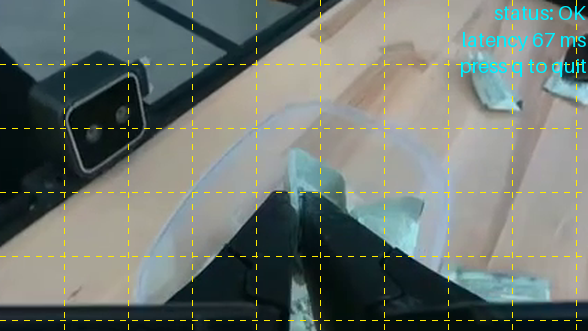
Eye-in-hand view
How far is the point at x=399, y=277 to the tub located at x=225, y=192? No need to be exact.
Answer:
I'd say 179 millimeters.
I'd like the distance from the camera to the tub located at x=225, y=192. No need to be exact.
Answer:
Approximately 238 millimeters.
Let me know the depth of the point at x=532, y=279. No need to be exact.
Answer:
Around 228 millimeters.
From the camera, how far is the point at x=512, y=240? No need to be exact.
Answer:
Looks like 253 millimeters.
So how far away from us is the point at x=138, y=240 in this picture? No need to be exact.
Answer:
Its depth is about 211 millimeters.
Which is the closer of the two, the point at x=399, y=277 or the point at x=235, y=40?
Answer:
The nearer one is the point at x=399, y=277.
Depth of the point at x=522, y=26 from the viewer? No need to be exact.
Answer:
I'd say 416 millimeters.
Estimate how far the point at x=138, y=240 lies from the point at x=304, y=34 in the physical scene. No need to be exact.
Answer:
Around 212 millimeters, point to point.
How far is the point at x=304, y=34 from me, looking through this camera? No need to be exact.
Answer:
Maybe 349 millimeters.
